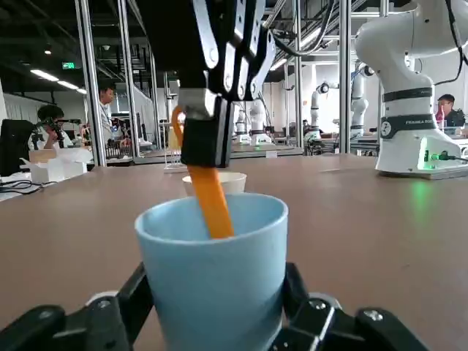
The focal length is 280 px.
| closest to end effector among the white plate at (229,182) and the orange brush handle at (210,198) | the orange brush handle |
| distance from fingertips to the blue cup at (216,275) | 5.8 centimeters |
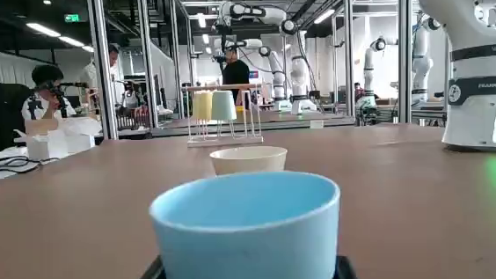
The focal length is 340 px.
| distance from fingertips to the blue cup at (244,265) | 5.6 centimeters |
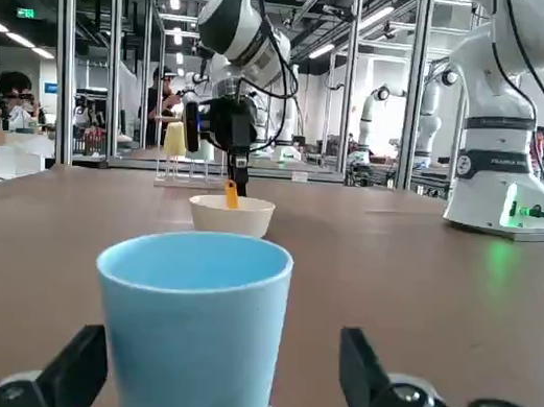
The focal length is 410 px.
| distance from fingertips to the blue cup at (195,330) | 3.3 centimeters |
